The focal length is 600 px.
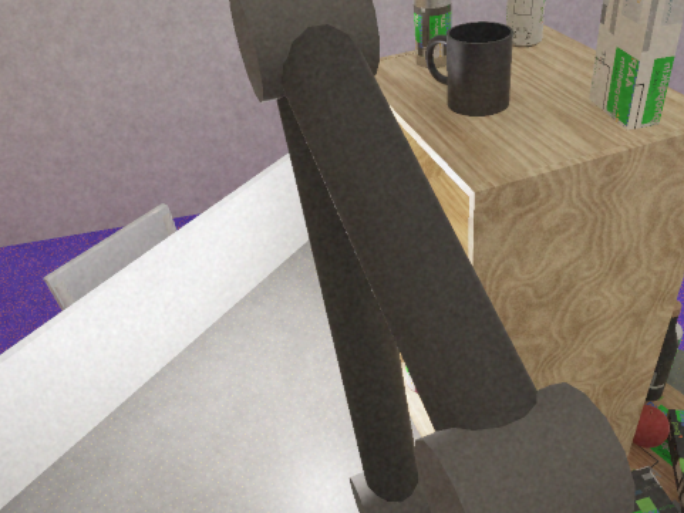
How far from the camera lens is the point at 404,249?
0.439 metres

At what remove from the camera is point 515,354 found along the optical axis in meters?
0.418

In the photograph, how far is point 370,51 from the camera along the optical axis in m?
0.558

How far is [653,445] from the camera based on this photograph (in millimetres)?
1009

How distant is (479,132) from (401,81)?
18.4 centimetres

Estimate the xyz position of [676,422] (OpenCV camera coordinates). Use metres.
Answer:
(0.603, 0.300, 1.026)

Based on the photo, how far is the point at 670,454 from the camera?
102.1cm

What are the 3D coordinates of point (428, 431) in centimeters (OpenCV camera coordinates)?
(16.6, 33.3, 112.6)

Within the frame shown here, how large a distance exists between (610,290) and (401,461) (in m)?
0.356

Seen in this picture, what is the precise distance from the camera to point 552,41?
87.7 centimetres

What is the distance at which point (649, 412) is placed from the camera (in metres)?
1.017

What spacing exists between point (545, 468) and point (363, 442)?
461 mm

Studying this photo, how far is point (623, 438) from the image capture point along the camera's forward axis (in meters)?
0.979

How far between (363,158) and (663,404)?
3.118ft
